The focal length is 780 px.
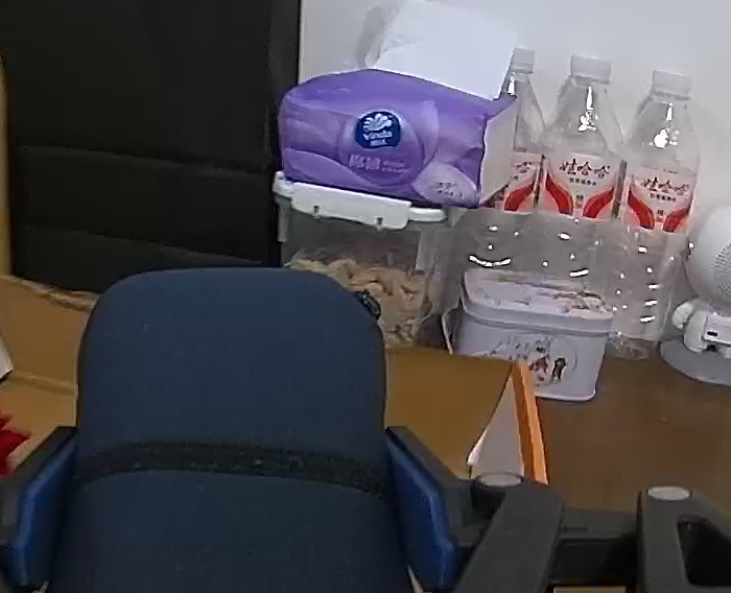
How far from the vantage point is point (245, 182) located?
52.8cm

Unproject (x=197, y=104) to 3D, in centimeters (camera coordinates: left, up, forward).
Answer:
(11.3, 13.2, 51.4)

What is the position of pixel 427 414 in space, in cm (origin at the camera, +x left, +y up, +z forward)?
(-3.5, -6.6, 43.1)

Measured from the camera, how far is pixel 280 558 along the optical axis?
10.3 cm

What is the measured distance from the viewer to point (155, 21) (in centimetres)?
50.0

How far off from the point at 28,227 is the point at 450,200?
32.4 centimetres

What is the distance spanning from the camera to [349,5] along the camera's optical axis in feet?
1.934

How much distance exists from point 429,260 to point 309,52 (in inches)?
8.35

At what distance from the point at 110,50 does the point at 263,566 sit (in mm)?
491

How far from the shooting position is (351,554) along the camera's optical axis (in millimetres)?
108

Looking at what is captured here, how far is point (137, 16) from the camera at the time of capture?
50.1 centimetres

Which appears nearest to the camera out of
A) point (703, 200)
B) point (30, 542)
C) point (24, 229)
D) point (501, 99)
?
point (30, 542)

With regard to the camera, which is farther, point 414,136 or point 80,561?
point 414,136

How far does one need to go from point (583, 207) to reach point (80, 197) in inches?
14.91

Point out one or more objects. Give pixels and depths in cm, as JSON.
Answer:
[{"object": "box", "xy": [529, 426], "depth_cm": 34.9}, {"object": "dark blue zip case", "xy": [232, 395], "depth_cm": 12.3}]

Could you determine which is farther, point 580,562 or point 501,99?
point 501,99

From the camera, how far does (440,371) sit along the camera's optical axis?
1.381ft

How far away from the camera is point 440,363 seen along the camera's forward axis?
0.419 metres
